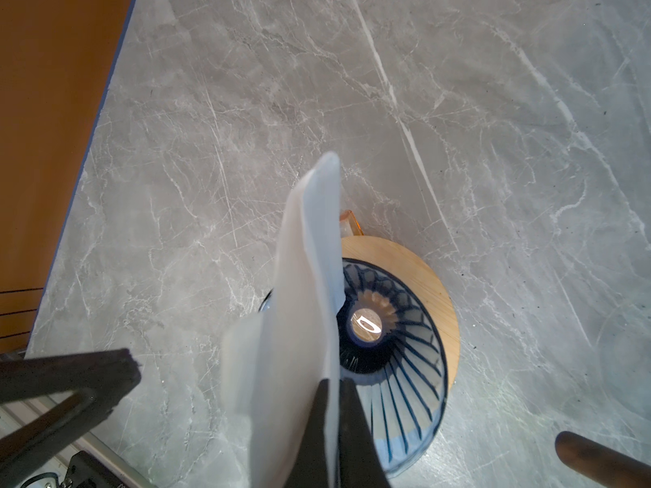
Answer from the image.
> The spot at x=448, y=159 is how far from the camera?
The depth is 255 mm.
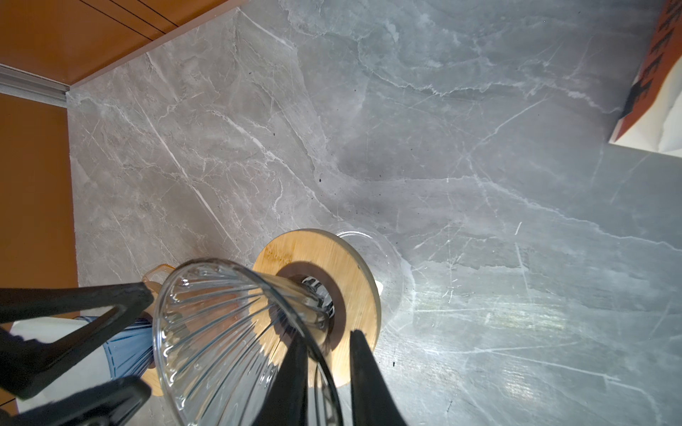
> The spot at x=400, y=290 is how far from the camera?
The depth is 256 mm.
